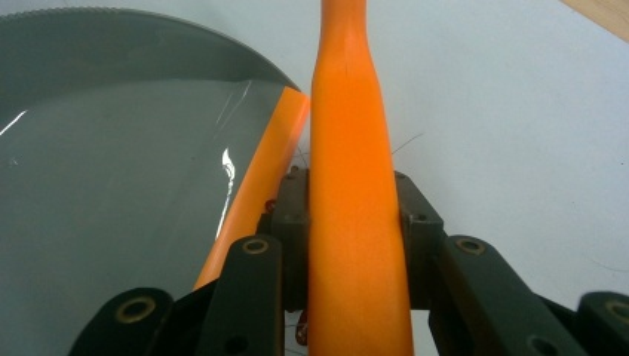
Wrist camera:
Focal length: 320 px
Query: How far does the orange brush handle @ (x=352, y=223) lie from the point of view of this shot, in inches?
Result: It's 3.1 in away.
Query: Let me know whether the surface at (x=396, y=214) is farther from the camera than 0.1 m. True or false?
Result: false
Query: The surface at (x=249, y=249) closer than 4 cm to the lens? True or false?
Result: false
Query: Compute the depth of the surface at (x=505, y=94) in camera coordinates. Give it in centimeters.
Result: Somewhere near 19.4 cm.
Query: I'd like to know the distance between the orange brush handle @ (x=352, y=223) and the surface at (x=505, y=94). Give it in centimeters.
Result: Looks like 16.8 cm.
